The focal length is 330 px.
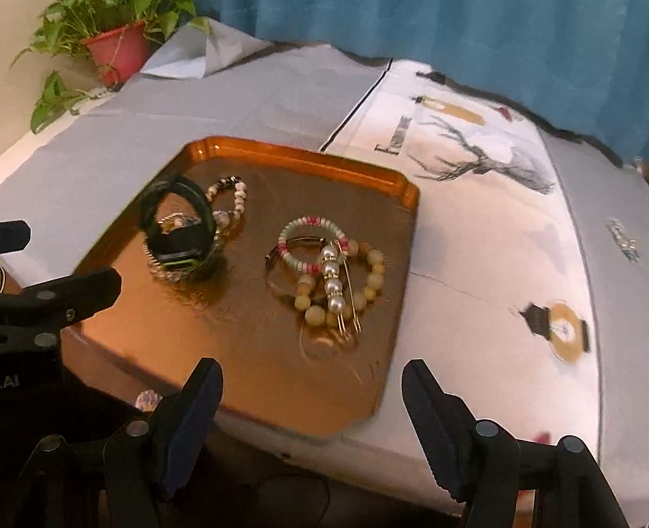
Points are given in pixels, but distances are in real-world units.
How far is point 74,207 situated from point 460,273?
0.407 meters

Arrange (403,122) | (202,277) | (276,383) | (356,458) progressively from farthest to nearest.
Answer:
(403,122)
(202,277)
(276,383)
(356,458)

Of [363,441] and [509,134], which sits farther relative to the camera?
[509,134]

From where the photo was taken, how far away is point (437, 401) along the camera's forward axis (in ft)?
0.281

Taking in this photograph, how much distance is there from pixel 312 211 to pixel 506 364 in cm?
20.7

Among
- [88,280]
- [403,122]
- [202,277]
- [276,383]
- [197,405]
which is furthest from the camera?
[403,122]

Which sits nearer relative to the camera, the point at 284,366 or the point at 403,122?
the point at 284,366

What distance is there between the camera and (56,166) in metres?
0.346

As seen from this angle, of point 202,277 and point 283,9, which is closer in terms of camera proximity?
point 202,277

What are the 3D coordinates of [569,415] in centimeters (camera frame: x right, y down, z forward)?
(18.9, 11.2, 17.5)

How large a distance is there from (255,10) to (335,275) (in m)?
0.687

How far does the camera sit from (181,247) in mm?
225

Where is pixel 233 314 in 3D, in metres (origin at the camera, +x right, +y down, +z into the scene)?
(-0.063, 0.035, 0.219)

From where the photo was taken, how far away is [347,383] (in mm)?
193

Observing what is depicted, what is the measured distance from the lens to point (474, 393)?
0.623 feet

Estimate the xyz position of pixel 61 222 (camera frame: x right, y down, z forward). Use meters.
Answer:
(-0.290, -0.049, 0.272)

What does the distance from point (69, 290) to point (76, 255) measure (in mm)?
204

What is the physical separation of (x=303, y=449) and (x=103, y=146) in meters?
0.466

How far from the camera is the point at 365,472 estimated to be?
16.4 cm

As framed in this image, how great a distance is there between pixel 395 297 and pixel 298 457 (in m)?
0.130

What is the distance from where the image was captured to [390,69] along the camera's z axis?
59.7cm

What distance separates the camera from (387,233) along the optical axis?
10.94 inches

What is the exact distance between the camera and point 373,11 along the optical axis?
0.491 m
